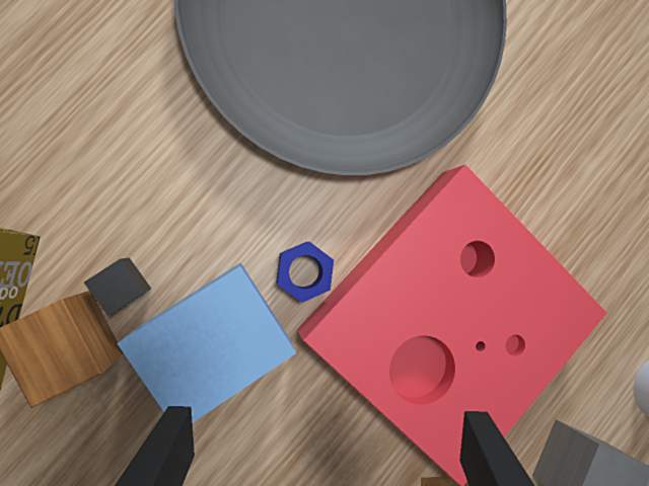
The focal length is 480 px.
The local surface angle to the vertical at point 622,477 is 90 deg.
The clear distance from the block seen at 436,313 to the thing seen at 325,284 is 0.2 inches.
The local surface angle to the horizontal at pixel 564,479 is 90 deg.
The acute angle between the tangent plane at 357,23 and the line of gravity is 90 deg.
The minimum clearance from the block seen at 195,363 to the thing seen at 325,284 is 0.5 inches.
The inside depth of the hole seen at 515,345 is 0.3 inches.
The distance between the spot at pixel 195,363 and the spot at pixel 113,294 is 2.5 inches.
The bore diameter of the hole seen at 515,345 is 0.5 inches.
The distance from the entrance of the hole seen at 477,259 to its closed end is 0.9 inches.
